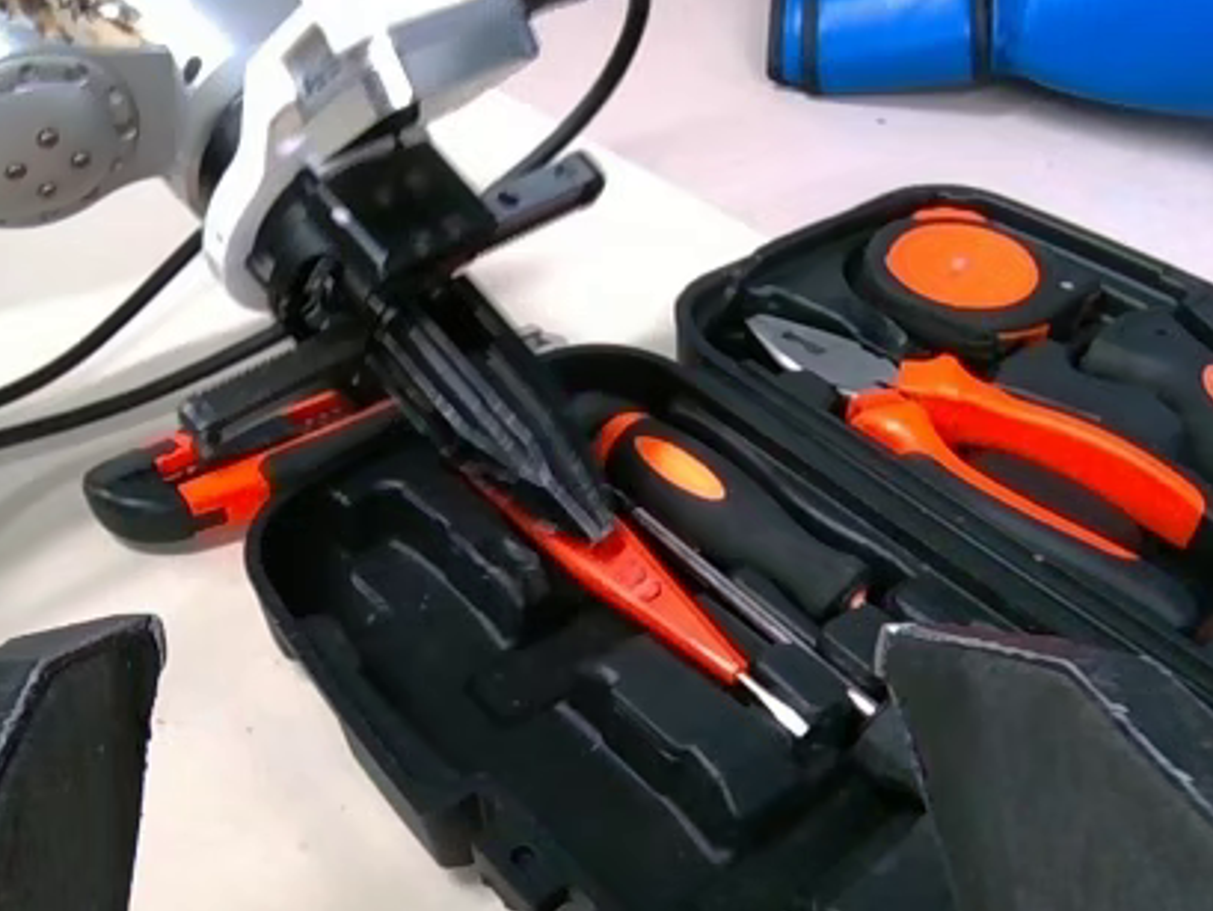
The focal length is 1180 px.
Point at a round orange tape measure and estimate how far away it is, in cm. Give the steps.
Pixel: (971, 286)
Edge pixels: (869, 240), (1052, 331)
Size in the image = √((1052 − 869)² + (331 − 240)²) = 204 px
Physical size ≈ 6.2 cm
Distance from the camera = focal length × physical size / size in the image = 1180 × 6.2 / 204 = 35.9 cm
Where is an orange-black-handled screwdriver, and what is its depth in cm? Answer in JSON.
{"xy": [668, 470], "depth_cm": 30.1}
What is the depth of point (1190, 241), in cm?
40.3
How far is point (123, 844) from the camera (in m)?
0.091
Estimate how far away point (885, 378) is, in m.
0.326
